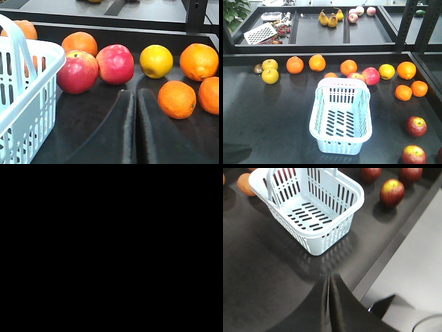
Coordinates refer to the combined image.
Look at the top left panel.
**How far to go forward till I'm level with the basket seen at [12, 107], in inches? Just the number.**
6.3

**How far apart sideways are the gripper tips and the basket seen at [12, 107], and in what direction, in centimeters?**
left 13.1

